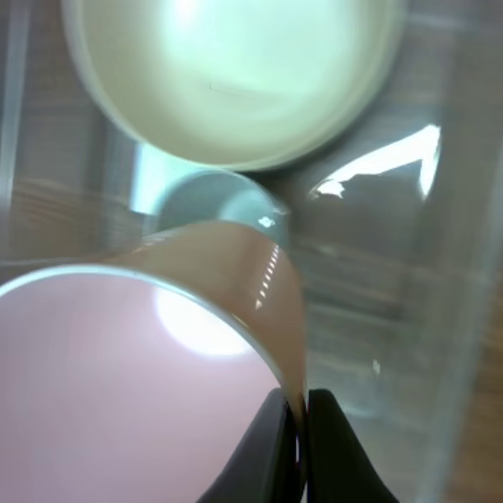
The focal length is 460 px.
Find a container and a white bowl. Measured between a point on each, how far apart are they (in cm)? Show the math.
Container: pixel (400, 196), depth ≈ 31.7 cm
White bowl: pixel (232, 78), depth ≈ 29.2 cm
Difference across the image ≈ 13.5 cm
Depth difference = 31.7 − 29.2 = 2.5 cm
Straight-line distance = √(difference across the image² + depth difference²) = √(13.5² + 2.5²) = 13.7 cm
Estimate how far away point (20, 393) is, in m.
0.111
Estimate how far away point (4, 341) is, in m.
0.105
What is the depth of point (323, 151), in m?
0.322
